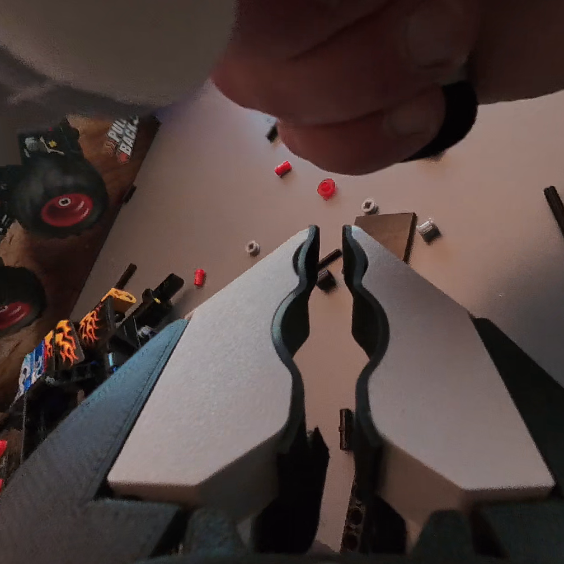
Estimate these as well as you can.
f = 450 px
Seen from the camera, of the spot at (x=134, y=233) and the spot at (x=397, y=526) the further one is the spot at (x=134, y=233).
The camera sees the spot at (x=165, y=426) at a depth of 7.5 cm.
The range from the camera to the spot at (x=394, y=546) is 15.3 cm.
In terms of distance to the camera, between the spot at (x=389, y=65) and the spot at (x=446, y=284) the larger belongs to the spot at (x=446, y=284).
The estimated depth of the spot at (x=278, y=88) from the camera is 8.8 cm.
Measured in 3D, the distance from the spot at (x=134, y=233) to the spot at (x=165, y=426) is 30.8 cm.
